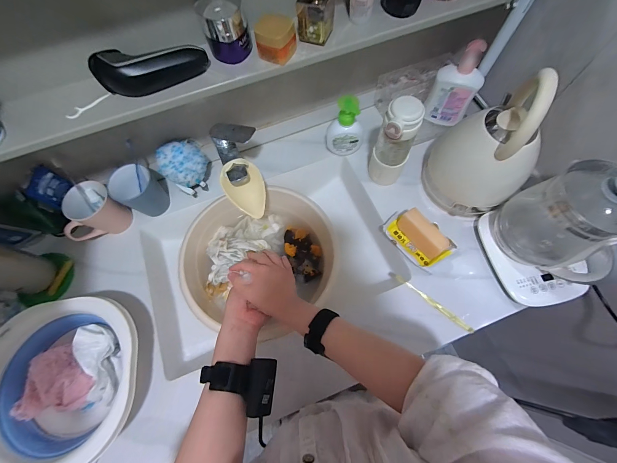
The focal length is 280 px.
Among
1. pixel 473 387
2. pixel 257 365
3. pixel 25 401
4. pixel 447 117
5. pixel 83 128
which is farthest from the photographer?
pixel 447 117

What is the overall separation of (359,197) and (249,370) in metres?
0.474

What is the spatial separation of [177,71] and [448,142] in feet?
1.703

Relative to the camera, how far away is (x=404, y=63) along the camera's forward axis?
70.9cm

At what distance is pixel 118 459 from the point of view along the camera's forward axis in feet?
1.637

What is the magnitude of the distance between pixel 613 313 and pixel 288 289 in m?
0.652

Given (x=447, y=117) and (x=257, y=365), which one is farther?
(x=447, y=117)

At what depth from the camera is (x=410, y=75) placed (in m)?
0.705

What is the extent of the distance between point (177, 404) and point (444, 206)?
69.4 centimetres

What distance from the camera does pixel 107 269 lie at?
2.090 feet

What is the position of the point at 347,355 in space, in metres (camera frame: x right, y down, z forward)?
(0.052, 0.164, 0.371)

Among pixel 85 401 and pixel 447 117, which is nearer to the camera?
pixel 85 401

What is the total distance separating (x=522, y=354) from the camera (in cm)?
104.3

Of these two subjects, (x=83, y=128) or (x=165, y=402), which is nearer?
(x=83, y=128)

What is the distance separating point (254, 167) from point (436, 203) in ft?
1.381

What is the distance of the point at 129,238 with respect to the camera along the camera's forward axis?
649 mm

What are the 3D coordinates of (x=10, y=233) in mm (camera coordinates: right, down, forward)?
(-652, 3, 610)

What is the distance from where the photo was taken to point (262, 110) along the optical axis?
0.666m

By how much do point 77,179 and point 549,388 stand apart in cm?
149.0

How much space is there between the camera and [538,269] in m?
0.553

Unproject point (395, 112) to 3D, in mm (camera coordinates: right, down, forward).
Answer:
(153, -208, 485)

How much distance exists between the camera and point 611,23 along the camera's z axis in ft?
1.373

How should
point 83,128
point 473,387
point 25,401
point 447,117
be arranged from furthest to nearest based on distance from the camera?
point 447,117, point 25,401, point 83,128, point 473,387
